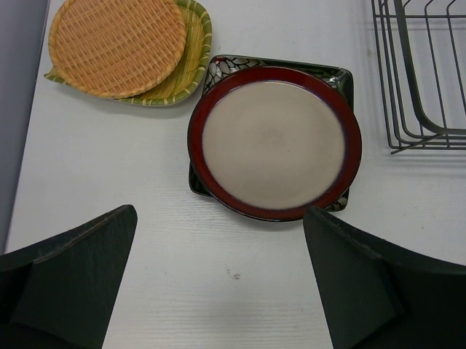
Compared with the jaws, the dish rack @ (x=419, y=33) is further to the right in the image.
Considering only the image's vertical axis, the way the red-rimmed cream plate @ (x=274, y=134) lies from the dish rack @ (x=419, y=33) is down.
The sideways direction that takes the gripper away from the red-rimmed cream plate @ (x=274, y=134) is left.
